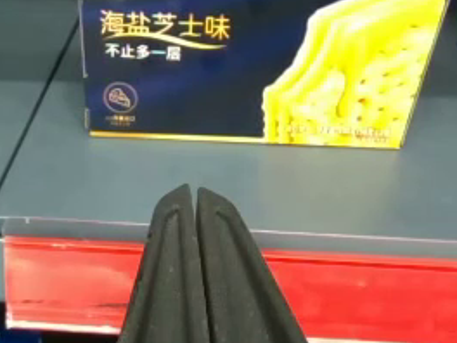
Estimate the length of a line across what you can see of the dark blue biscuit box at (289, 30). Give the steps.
Physical span ~ 16.4 cm
Endpoints: (82, 30), (440, 30)
Span in pixels = 440 - 82 = 358 px
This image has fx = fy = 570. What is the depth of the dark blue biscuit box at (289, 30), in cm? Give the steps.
Depth = focal length * physical span / span in pixels = 570 * 16.4 / 358 = 26.1 cm
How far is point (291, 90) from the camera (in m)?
0.278
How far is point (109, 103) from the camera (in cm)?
28.9
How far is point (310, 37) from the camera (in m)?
0.261
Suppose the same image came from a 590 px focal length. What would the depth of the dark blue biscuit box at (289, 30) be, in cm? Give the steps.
Depth = focal length * physical span / span in pixels = 590 * 16.4 / 358 = 27.0 cm
